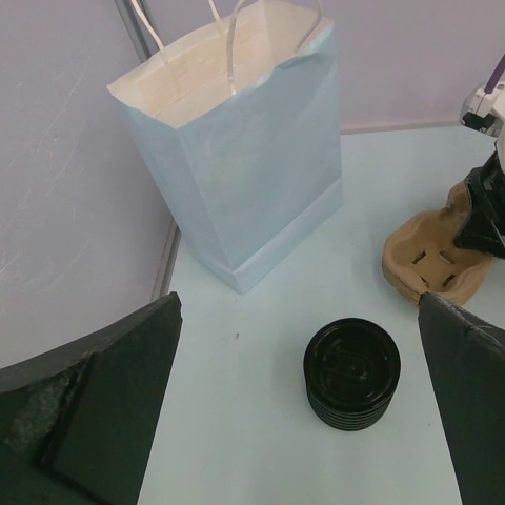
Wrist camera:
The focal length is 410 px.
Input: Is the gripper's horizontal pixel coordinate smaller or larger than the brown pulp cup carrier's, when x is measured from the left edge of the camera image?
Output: smaller
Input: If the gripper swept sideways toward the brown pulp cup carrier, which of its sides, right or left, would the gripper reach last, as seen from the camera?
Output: right
